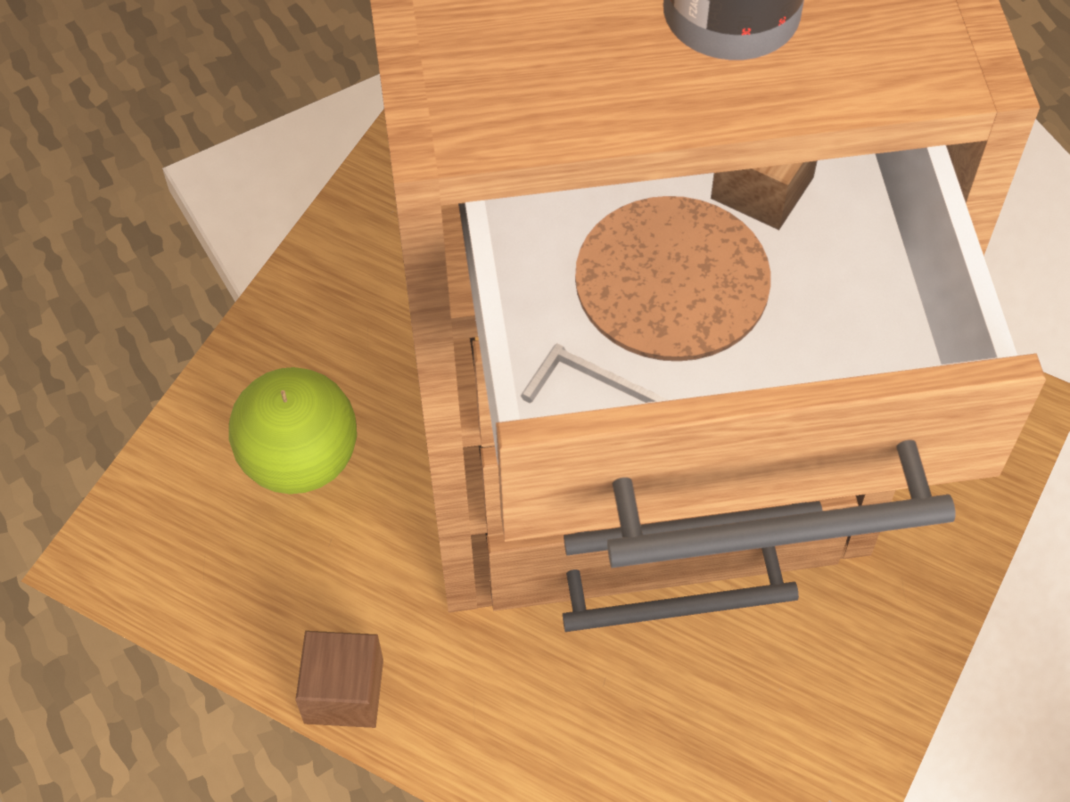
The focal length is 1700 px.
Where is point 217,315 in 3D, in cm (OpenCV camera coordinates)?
(-36.9, -10.0, 197.5)

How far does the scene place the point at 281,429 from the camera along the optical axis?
1.015m

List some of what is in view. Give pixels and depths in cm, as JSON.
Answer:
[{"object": "hex key", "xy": [587, 369], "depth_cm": 73.3}]

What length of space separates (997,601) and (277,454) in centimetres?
44.4

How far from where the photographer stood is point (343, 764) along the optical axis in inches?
66.88

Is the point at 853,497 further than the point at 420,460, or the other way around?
the point at 420,460

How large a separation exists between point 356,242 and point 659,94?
1.672 ft

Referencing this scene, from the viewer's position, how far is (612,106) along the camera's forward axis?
689 mm

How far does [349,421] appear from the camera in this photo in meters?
1.040

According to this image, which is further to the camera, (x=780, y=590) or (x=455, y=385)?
(x=780, y=590)

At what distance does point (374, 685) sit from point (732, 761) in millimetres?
211

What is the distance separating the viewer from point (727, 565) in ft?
3.281

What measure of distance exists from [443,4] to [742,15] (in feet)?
0.421

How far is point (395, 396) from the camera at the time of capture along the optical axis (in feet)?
3.634

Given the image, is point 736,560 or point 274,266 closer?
point 736,560

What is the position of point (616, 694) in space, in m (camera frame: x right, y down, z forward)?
(0.048, 0.173, 1.002)

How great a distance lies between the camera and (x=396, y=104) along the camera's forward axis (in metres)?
0.689

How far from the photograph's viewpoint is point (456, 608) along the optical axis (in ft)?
3.363
